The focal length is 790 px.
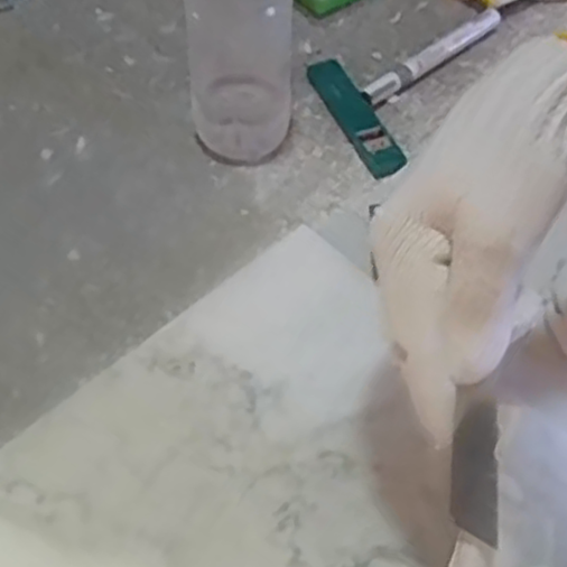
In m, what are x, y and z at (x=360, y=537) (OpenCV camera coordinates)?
(0.038, 0.124, 0.382)

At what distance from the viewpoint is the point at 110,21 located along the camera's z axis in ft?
2.07

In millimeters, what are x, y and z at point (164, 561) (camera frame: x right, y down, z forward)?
(-57, 133, 375)

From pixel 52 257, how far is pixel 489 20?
37.5 cm

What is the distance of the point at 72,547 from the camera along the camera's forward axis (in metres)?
0.38

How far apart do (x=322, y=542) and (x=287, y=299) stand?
0.14 m

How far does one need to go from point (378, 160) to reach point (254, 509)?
0.26m

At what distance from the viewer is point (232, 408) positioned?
417mm

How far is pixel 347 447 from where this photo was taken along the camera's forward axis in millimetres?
409

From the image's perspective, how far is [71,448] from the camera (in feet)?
1.33

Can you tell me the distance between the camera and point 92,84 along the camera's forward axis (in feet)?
1.90

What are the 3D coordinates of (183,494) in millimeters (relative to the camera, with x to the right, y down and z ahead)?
(-50, 106, 392)

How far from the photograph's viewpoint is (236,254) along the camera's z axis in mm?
498

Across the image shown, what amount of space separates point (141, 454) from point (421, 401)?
167mm

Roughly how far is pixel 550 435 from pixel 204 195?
0.30m

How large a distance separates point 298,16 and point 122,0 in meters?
0.14

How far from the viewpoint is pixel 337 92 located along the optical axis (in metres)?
0.58

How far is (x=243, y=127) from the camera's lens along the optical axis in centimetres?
53.6
